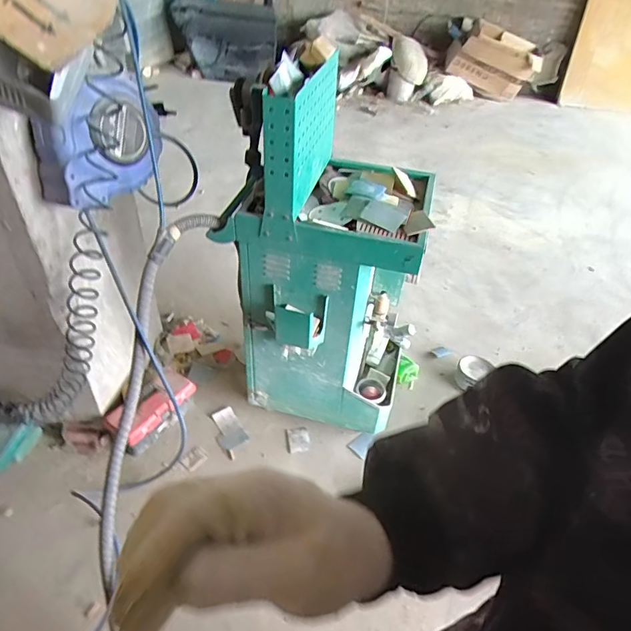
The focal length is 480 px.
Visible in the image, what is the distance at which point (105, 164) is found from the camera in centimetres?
106.5

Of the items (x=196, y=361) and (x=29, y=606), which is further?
(x=196, y=361)

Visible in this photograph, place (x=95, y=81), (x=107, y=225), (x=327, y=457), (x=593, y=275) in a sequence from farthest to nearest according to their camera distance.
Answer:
(x=593, y=275) → (x=327, y=457) → (x=107, y=225) → (x=95, y=81)

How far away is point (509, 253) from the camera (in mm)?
2619

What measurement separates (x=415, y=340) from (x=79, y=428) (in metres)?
1.297

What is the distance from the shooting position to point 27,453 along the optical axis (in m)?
1.523

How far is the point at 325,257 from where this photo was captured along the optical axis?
3.895 feet

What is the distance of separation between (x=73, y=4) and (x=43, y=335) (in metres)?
0.842

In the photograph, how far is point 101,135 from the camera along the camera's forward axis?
1066 mm

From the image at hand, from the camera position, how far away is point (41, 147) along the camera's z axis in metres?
1.060

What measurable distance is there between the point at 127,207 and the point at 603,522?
149.9cm

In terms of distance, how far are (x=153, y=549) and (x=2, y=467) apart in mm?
1559

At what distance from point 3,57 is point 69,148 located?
245 mm

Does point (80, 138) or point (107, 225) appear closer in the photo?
point (80, 138)

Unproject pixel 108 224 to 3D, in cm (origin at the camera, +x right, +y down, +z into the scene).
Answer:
(-61.4, -27.0, 142.3)

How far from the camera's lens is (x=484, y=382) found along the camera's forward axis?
364 millimetres

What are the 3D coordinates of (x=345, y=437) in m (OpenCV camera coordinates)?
(0.101, 0.418, 1.640)

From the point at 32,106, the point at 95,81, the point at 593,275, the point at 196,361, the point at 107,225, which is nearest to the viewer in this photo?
the point at 32,106

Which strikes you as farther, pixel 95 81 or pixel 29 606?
pixel 29 606

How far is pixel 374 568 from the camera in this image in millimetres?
263

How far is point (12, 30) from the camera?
80.0 cm

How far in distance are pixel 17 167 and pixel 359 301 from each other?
2.799ft

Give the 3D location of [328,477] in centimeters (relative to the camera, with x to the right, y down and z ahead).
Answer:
(4.3, 53.4, 157.8)
